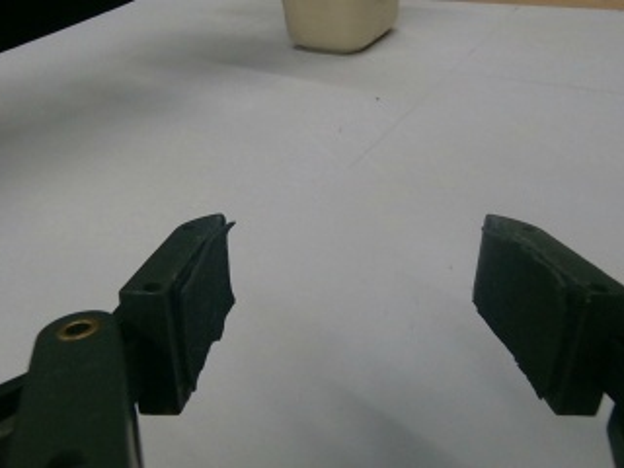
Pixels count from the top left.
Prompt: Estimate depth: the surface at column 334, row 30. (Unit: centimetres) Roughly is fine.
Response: Estimated at 33 centimetres.

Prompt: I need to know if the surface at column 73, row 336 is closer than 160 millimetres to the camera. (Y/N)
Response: Y

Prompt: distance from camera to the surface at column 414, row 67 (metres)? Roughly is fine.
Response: 0.31 metres or so.

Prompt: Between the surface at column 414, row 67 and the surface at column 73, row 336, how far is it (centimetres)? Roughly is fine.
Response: That's roughly 30 centimetres.

